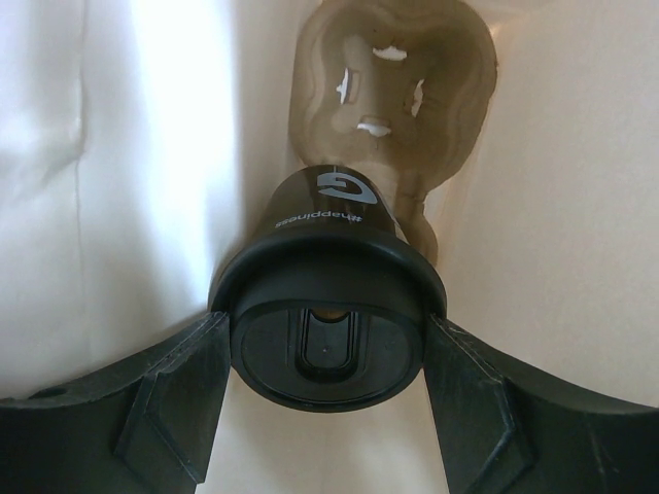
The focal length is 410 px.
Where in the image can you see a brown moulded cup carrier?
(396, 103)

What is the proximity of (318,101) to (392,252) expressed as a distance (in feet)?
0.319

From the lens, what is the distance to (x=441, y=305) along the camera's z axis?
0.136 metres

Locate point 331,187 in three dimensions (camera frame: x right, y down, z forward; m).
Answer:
(0.001, -0.024, 0.167)

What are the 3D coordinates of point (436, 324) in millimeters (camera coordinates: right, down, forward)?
(32, 23, 119)

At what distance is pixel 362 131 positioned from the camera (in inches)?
8.13

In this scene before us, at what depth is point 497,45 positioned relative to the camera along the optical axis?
18.3cm

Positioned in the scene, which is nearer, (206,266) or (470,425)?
(470,425)

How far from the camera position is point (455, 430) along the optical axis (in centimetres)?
9.9

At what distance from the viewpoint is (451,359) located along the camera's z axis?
0.333ft

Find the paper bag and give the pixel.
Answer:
[546,206]

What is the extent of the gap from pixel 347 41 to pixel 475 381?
0.515 feet

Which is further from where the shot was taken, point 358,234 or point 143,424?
point 358,234

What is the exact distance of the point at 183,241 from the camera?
134 mm

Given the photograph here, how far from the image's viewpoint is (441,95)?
0.632ft

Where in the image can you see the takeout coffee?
(327, 309)

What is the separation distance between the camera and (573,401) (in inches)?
2.38

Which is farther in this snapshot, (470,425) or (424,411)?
(424,411)

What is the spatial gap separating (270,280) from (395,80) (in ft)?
0.408

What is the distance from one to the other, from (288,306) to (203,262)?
0.122 feet
